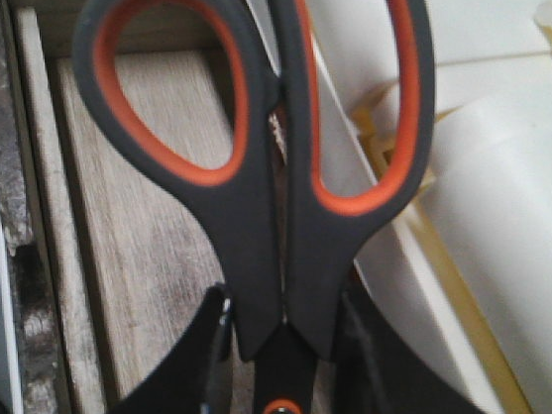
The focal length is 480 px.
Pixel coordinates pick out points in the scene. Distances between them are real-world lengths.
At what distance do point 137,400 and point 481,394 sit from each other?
0.088 m

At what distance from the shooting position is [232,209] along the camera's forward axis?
11.0cm

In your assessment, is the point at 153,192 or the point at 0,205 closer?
the point at 0,205

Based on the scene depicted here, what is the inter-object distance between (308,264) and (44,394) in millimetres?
92

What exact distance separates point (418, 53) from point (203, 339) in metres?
0.075

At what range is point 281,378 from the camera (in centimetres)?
12.4

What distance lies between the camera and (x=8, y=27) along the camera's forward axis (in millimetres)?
200

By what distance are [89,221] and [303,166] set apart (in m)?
0.147

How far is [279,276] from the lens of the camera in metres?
0.118

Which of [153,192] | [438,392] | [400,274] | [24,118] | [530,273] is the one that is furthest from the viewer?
[153,192]

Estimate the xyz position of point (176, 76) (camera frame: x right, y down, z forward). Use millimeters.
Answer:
(-57, -74, 275)

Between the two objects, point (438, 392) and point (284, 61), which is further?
point (284, 61)

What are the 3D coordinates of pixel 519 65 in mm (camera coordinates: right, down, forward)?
(70, -40, 138)

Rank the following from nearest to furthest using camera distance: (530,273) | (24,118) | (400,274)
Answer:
(530,273) → (400,274) → (24,118)

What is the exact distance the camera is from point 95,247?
0.722 feet

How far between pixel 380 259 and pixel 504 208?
0.145 ft

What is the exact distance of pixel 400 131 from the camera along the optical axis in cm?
11.2

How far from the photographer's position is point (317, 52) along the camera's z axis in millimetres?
158

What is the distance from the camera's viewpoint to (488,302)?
0.378 feet

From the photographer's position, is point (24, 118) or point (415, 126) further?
point (24, 118)

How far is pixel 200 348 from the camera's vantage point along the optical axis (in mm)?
87

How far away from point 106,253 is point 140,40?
0.395ft

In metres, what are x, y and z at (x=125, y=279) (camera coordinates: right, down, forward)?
(-0.067, 0.032, 0.218)
